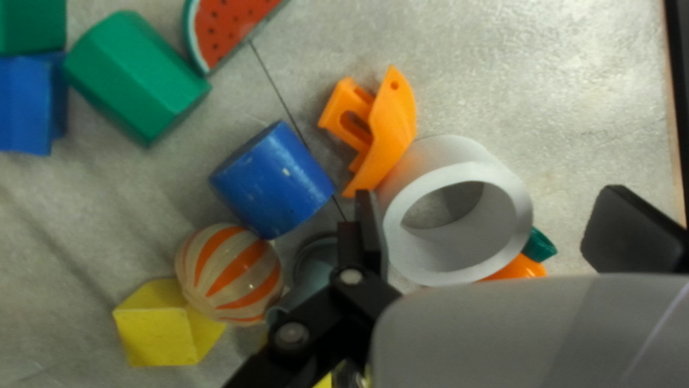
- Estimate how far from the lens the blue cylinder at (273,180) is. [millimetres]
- 165 millimetres
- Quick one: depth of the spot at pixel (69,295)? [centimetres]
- 23 centimetres
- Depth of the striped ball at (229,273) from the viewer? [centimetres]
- 17 centimetres
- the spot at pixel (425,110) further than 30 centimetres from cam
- nope
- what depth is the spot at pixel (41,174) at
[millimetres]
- 194 millimetres
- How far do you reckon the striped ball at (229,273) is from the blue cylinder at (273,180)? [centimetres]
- 4 centimetres
